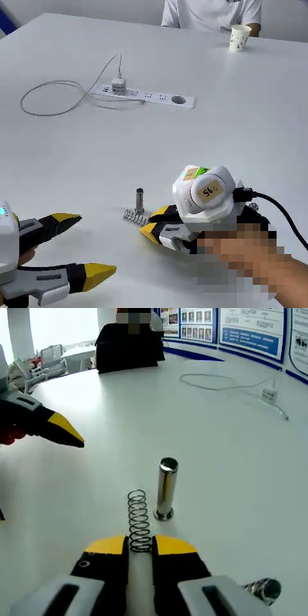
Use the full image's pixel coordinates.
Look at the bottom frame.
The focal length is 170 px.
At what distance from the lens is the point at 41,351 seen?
209.8 cm

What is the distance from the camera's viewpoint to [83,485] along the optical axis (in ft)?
0.54

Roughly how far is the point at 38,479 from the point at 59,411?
0.19 m

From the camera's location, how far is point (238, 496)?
15.4 cm

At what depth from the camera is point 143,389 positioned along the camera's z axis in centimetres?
37.3

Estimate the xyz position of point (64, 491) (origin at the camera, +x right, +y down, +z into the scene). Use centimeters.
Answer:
(-9.0, 3.1, 15.5)

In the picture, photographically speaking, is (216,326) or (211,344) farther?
(211,344)

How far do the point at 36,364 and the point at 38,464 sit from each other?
3.90m

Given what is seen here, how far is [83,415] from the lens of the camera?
0.28 metres

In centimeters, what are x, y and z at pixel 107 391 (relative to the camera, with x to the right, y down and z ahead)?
(-10.9, -16.9, 37.3)

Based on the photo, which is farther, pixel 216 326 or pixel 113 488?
pixel 216 326

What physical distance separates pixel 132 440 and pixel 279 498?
0.633ft

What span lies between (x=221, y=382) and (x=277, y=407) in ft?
0.60

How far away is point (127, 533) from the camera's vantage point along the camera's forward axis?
128 millimetres

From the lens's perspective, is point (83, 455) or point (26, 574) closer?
point (26, 574)

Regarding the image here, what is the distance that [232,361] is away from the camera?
2.15m

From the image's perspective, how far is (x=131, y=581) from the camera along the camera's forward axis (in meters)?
0.10
